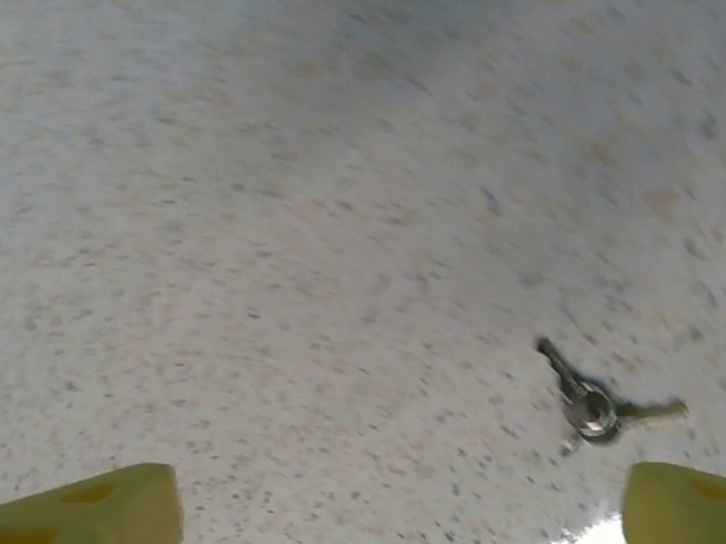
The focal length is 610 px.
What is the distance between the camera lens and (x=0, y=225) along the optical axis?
25.9 centimetres

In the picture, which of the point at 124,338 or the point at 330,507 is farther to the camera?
the point at 124,338

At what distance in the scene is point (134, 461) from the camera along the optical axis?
9.77 inches

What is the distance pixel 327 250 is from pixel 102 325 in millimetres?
106

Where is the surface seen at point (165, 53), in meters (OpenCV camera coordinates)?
(-0.069, -0.076, 0.212)

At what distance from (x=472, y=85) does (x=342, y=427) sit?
0.388 feet

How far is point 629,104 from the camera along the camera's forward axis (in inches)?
6.13

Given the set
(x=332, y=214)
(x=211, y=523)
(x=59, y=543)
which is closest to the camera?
(x=59, y=543)

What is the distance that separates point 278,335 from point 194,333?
0.04 meters

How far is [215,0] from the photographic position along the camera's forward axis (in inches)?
7.92

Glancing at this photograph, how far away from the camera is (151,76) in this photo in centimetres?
21.6

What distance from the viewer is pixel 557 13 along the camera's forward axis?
16.0 cm

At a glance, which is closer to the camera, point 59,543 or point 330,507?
point 59,543

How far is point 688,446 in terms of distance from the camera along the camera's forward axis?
0.16 meters

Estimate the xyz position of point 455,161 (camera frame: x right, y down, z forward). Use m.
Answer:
(0.027, -0.033, 0.177)

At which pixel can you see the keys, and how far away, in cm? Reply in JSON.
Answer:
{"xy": [591, 409], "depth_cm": 17.2}

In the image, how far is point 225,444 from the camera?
0.23 m
